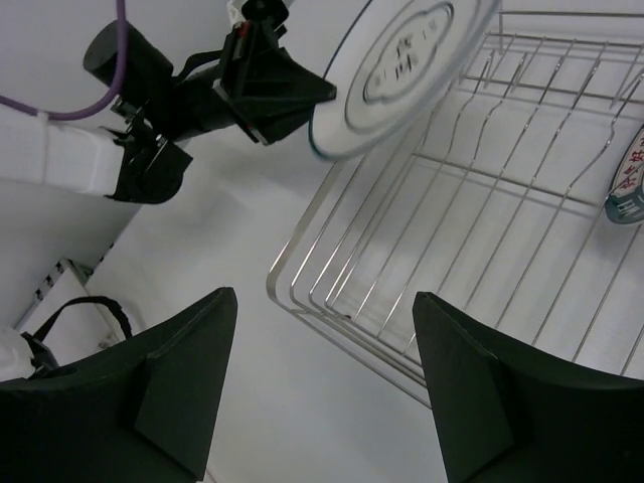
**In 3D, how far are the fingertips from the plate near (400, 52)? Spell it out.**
One hundred ninety-three millimetres.

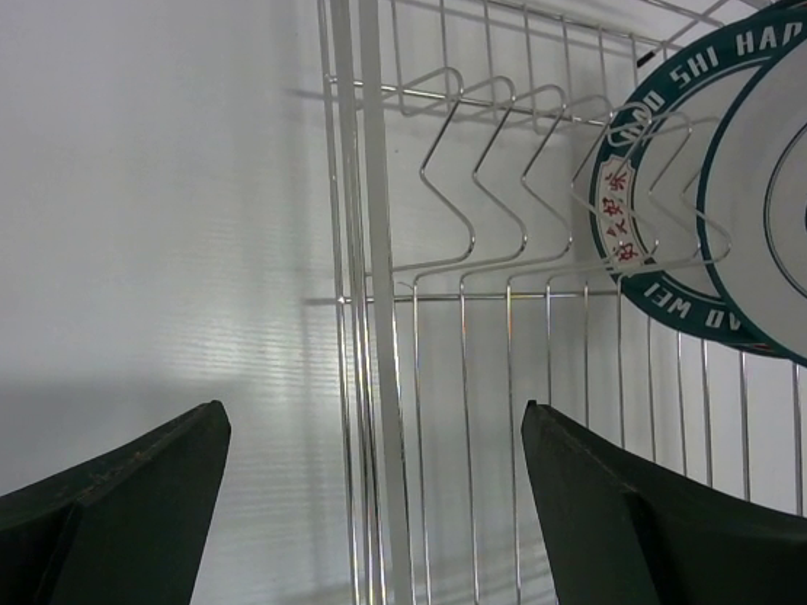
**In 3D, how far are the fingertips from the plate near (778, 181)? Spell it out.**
Two hundred eighty-six millimetres.

